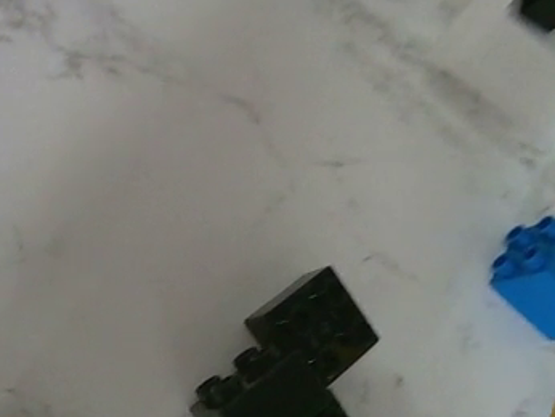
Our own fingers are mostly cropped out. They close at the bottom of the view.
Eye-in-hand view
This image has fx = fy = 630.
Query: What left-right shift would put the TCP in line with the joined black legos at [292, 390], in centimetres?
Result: right: 1.3 cm
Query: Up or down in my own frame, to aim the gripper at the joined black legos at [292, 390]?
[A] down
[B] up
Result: A
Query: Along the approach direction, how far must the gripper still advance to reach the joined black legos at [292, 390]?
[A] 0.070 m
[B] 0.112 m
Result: A
